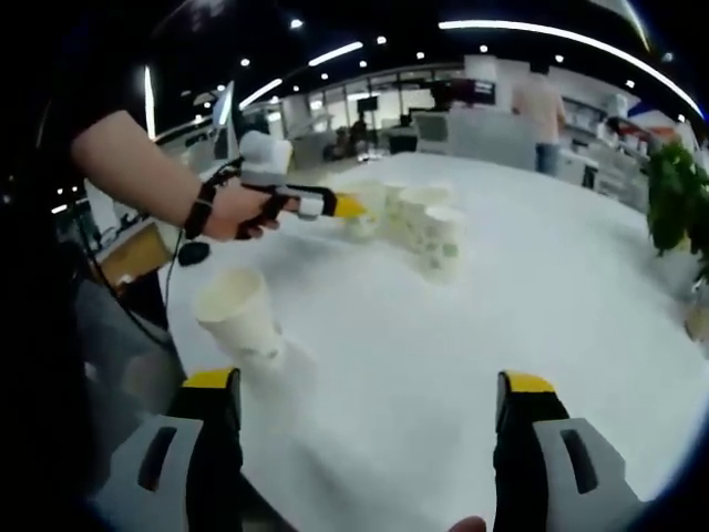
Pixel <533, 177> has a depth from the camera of 70.3cm.
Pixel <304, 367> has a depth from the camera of 21.1cm.
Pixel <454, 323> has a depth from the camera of 23.5cm.
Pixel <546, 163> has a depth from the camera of 154.2cm.
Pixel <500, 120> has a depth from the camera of 80.0cm.
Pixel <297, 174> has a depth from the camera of 446.4cm.
